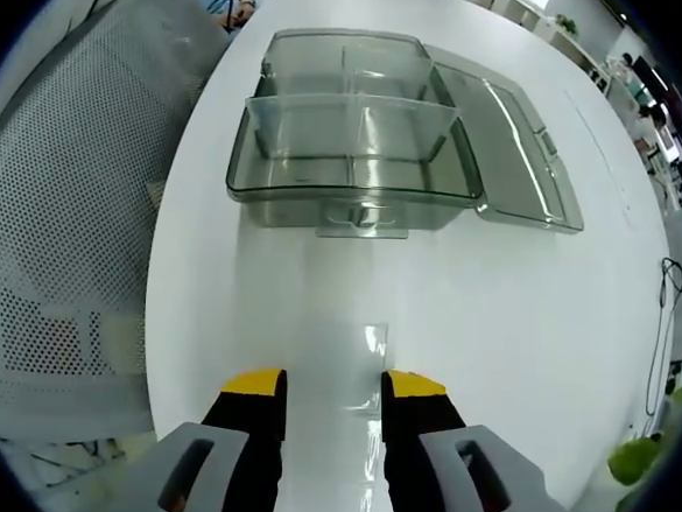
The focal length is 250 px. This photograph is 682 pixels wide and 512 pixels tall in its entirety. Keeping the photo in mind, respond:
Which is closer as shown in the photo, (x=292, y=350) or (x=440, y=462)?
(x=440, y=462)

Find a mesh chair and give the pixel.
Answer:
[65,210]

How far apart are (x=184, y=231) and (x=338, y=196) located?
10.7 centimetres

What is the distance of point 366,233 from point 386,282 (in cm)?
4.6

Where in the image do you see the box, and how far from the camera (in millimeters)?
[352, 151], 151 millimeters

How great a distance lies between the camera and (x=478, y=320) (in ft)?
0.424

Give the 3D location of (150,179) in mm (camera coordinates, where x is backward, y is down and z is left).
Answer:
(-154, -66, 158)

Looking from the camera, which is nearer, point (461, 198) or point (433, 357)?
point (461, 198)

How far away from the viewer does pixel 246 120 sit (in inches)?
4.13

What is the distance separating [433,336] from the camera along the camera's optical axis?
4.97 inches

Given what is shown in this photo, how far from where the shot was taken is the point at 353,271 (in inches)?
5.28

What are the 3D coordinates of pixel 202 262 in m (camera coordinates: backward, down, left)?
(-0.131, 0.004, 0.083)

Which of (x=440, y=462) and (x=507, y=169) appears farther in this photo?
(x=507, y=169)

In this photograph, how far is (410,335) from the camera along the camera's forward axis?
126 millimetres

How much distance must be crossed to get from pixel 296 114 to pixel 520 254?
0.170 m

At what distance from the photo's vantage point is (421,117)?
113mm

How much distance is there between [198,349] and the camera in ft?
0.388

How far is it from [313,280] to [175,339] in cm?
9.3

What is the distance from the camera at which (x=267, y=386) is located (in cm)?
8.3
